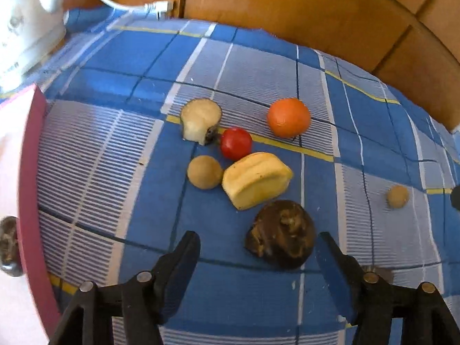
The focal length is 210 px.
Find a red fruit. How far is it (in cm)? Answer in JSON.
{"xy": [236, 142], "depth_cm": 15.6}
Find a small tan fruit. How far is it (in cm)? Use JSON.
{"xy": [204, 172], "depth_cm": 14.0}
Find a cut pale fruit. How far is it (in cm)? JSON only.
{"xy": [200, 120], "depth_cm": 15.0}
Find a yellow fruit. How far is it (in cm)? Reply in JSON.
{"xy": [257, 179], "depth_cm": 14.1}
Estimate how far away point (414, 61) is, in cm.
29.2
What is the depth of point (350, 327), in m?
0.130
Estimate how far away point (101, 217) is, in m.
0.116
